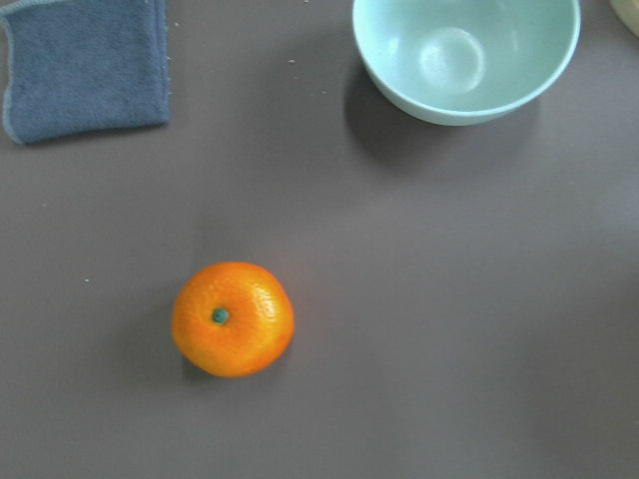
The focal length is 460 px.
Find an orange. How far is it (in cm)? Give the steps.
Position in the image: (232, 326)
Opposite edges: (190, 361), (274, 277)
Span in pixels = sqrt((274 - 190)^2 + (361 - 277)^2) = 119 px
Real span ≈ 6.8 cm
Depth = focal length * real span / span in pixels = 460 * 6.8 / 119 = 26.3 cm
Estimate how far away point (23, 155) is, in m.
0.353
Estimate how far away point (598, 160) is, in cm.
31.3
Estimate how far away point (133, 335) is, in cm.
32.2
